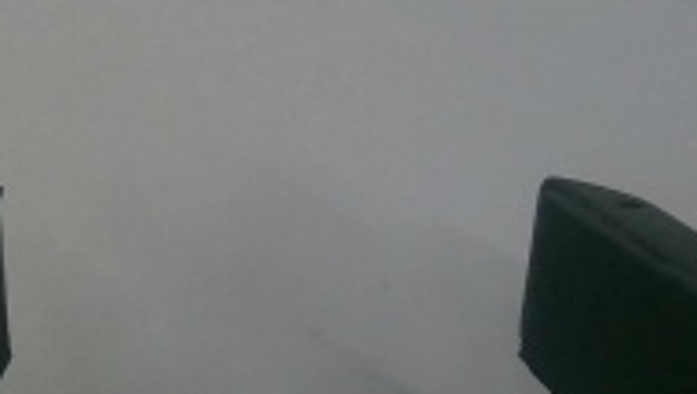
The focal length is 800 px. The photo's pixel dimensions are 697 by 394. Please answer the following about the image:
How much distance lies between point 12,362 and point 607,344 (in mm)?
86

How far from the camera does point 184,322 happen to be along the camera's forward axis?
128 mm

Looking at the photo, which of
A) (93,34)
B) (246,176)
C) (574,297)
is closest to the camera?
(574,297)

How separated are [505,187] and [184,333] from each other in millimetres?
64

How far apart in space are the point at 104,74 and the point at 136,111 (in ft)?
0.047

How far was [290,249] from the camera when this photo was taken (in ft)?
0.456

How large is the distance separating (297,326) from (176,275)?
0.022 meters

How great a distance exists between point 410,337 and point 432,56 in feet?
0.218

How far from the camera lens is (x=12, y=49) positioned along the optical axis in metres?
0.167

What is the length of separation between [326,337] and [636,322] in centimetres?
5.4

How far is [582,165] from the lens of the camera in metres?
0.155

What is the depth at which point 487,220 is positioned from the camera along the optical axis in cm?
14.6

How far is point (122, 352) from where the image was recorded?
0.406 ft

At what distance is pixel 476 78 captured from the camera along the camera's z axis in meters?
0.168

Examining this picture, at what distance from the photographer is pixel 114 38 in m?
0.171

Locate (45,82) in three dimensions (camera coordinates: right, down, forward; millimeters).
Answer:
(-64, -25, 161)

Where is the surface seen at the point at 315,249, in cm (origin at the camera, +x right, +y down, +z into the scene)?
(-0.6, 0.9, 14.0)

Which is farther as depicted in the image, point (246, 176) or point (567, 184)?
point (246, 176)

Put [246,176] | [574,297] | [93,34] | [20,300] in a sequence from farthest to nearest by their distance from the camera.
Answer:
[93,34]
[246,176]
[20,300]
[574,297]

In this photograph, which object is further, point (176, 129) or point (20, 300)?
point (176, 129)

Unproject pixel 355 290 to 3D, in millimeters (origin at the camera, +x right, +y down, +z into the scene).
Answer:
(1, 15, 135)

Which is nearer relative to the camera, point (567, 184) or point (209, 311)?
point (567, 184)

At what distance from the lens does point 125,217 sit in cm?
14.0
